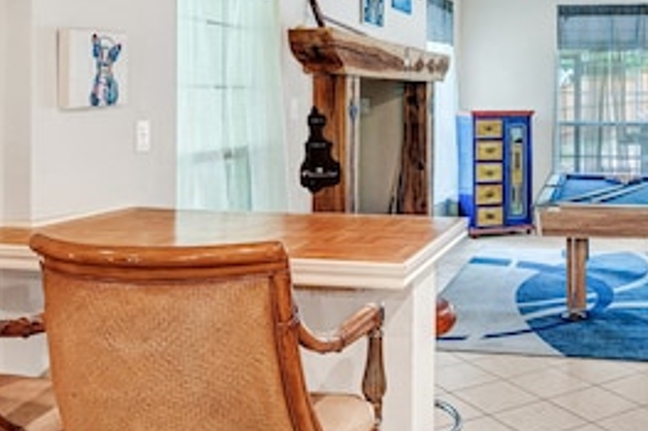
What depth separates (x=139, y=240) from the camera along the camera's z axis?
7.99 ft

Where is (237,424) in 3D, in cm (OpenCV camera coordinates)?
(-13, 35, 149)

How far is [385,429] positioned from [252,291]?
3.48 feet

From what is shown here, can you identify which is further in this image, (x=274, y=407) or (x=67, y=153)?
(x=67, y=153)

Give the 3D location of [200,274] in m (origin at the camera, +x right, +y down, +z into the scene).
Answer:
(-0.19, 0.09, 1.41)

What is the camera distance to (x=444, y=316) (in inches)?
111

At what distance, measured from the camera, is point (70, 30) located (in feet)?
8.88

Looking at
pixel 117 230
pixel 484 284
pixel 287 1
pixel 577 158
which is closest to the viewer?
pixel 117 230

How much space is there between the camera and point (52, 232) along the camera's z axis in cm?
262

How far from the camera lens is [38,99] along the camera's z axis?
8.77 feet

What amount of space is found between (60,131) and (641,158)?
7.08 metres

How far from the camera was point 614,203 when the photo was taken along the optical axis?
4.96 m

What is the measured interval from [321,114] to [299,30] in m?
0.50

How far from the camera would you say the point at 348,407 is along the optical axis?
1.94m

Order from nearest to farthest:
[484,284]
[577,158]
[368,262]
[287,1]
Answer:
1. [368,262]
2. [287,1]
3. [484,284]
4. [577,158]

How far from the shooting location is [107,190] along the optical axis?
118 inches

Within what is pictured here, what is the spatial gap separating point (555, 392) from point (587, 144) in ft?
17.0

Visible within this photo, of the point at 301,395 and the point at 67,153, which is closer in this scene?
the point at 301,395

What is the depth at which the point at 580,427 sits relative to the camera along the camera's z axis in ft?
11.8

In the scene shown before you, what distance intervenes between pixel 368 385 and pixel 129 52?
65.5 inches

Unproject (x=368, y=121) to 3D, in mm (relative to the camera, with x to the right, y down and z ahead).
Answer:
(394, -809, 6957)

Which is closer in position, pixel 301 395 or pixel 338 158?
pixel 301 395

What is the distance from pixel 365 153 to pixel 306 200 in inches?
87.5
